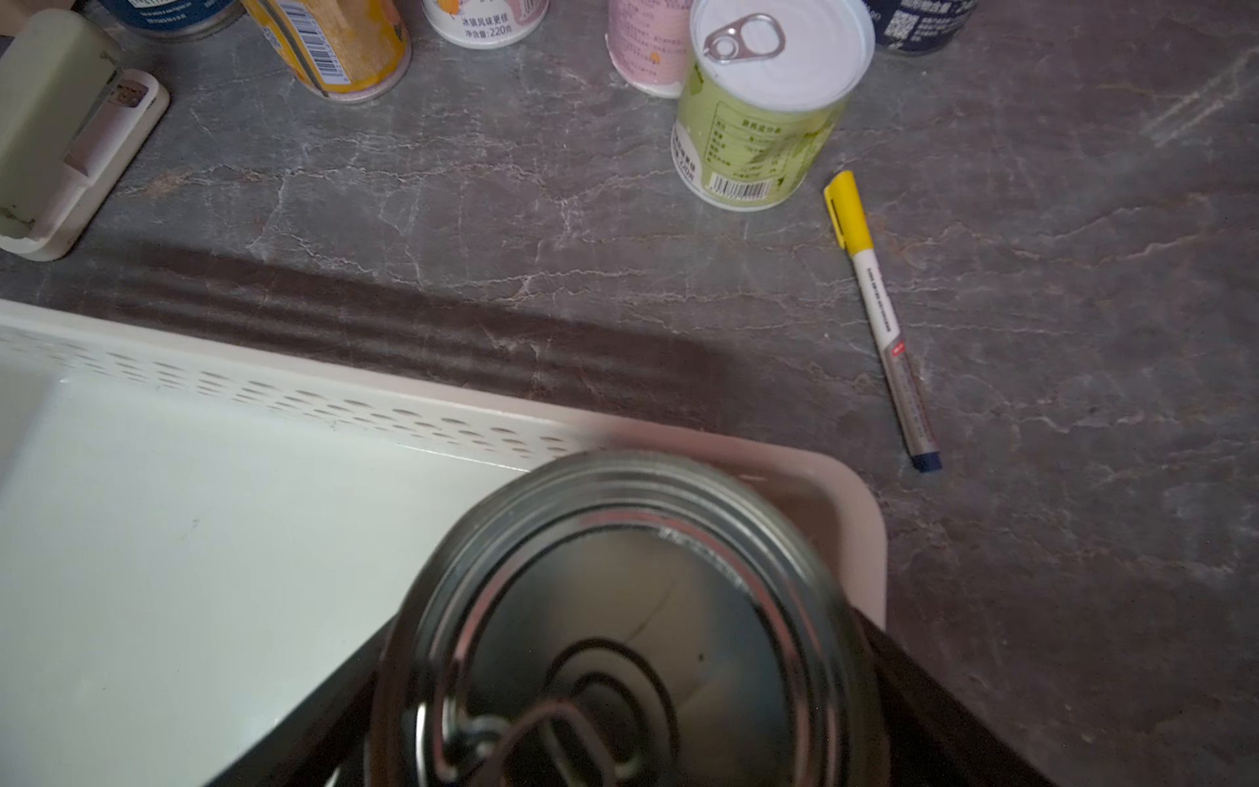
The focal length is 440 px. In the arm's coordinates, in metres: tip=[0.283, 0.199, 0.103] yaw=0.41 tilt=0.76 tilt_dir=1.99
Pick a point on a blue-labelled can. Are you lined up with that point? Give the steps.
Blue-labelled can: pixel (627, 614)
Spot straight below the gripper: (624, 637)
Offset right in the picture ≈ 0.000 m
Offset up in the picture ≈ 0.008 m
Picture right, in the arm's axes = (cos(yaw), sin(yaw)) = (cos(0.41), sin(0.41)) = (0.917, 0.399)
Picture up, in the arm's axes = (-sin(yaw), cos(yaw)) = (-0.399, 0.917)
Move = offset right · picture right + offset up · picture up = 0.000 · (0.917, 0.399) + 0.008 · (-0.399, 0.917) = (-0.003, 0.007) m
Target = tip + move = (0.283, 0.199) + (-0.003, 0.007) = (0.280, 0.206) m
Distance to move = √((-0.003)² + 0.007²) = 0.008 m
Lined up (within 0.02 m)? 0.008 < 0.02, so yes
